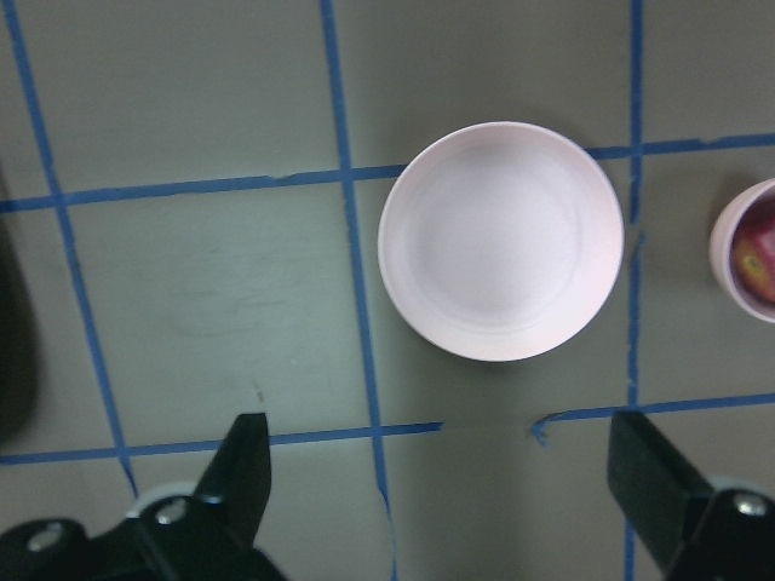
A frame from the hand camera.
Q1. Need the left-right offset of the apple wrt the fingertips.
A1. Right: 27cm.

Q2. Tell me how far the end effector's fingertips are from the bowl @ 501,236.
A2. 34cm.

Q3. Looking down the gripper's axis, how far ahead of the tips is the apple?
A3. 31cm.

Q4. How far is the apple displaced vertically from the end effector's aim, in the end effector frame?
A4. Up: 2cm.

